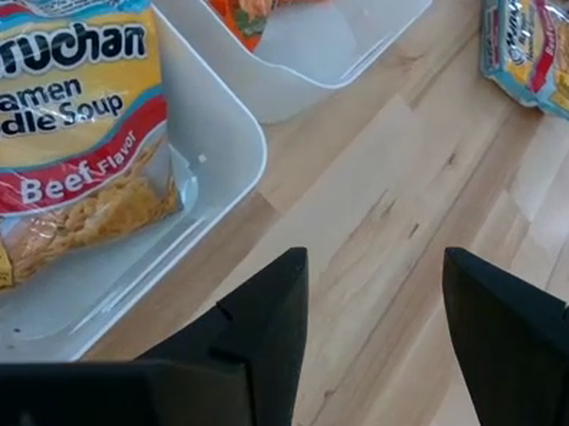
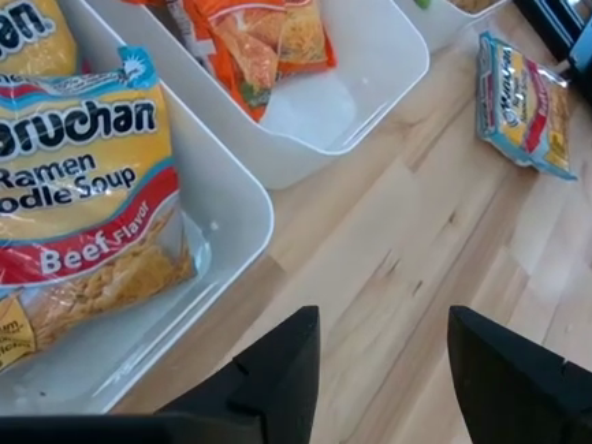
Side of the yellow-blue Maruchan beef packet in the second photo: right.
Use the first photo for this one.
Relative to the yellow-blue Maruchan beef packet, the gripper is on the left.
